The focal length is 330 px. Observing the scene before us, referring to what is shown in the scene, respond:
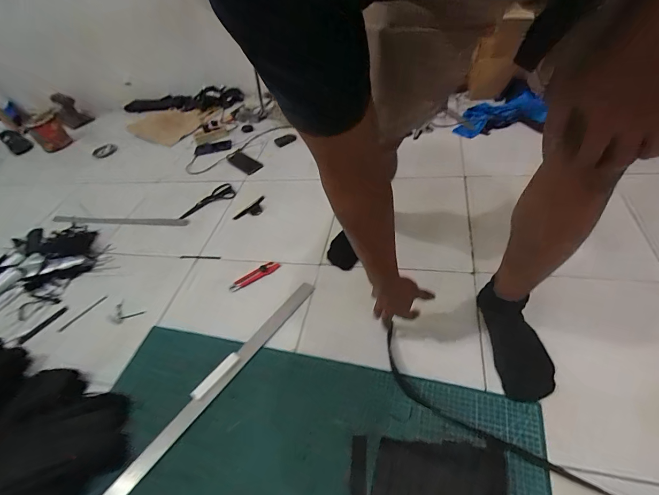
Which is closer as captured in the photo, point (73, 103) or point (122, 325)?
point (122, 325)

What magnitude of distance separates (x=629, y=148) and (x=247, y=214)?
1.002 metres

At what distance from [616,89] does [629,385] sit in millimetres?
652

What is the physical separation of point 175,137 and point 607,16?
5.733ft

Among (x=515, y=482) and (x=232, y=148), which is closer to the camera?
(x=515, y=482)

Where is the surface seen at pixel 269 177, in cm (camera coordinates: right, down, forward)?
(-23.6, -27.2, 128.8)

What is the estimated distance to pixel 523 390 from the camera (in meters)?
0.616

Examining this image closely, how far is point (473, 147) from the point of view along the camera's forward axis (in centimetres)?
121.9

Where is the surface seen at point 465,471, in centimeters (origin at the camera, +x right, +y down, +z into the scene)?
(22.9, 37.7, 55.3)

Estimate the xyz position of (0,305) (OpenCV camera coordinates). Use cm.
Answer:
(-98.3, 17.2, 97.7)

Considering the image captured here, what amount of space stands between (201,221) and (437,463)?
38.50 inches

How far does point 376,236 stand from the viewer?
1.530 feet

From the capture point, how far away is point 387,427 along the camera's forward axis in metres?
0.611

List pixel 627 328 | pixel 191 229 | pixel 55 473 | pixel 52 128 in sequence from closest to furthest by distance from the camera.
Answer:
pixel 55 473 < pixel 627 328 < pixel 191 229 < pixel 52 128

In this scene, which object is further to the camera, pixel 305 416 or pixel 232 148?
pixel 232 148

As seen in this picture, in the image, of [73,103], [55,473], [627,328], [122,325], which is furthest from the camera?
[73,103]

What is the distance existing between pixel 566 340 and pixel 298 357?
2.119 ft

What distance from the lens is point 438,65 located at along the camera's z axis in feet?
1.626

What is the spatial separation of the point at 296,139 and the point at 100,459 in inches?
47.13

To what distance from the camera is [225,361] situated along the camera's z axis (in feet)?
2.427

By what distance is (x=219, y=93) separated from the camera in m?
1.782

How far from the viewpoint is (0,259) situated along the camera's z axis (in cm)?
110.6

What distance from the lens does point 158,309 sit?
2.941 feet
